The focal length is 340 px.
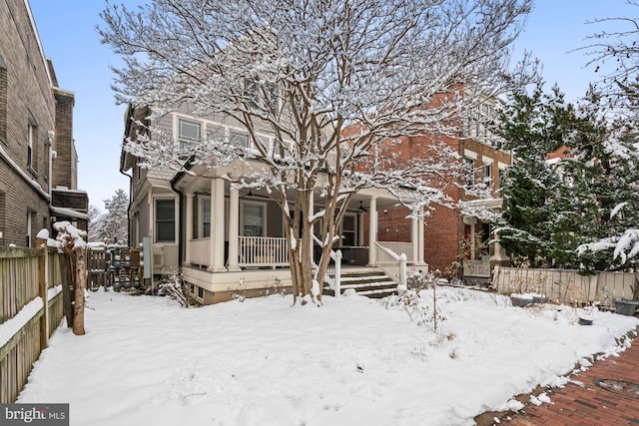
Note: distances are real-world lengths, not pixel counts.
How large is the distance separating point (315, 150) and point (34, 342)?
512cm

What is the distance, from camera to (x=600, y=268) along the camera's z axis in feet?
31.0

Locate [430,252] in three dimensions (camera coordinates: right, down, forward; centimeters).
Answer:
(523, 187, 1619)

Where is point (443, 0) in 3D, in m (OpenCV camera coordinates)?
(2.12, -3.63, 5.89)

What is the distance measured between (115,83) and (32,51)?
4355mm

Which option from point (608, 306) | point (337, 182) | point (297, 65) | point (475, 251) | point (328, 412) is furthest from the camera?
point (475, 251)

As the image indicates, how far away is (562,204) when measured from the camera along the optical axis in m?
10.2

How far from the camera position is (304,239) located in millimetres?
7230

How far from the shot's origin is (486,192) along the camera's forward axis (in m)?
8.09

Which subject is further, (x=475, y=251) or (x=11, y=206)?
(x=475, y=251)

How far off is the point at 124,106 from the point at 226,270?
175 inches

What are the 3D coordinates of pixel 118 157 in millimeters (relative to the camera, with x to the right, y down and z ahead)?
(-9882, -2746, 16938)

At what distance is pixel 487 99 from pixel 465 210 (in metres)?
2.53

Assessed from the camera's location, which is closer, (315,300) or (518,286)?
(315,300)

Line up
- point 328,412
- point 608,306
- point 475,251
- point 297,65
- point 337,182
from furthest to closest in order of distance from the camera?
point 475,251, point 608,306, point 337,182, point 297,65, point 328,412

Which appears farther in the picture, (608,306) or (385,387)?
(608,306)

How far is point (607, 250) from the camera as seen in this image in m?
8.94

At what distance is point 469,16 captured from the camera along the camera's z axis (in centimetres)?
611

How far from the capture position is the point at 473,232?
51.9 ft

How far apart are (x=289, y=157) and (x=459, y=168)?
3.94m

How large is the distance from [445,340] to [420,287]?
218 inches

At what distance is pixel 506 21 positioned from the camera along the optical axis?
6035 millimetres

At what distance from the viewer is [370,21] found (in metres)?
5.98
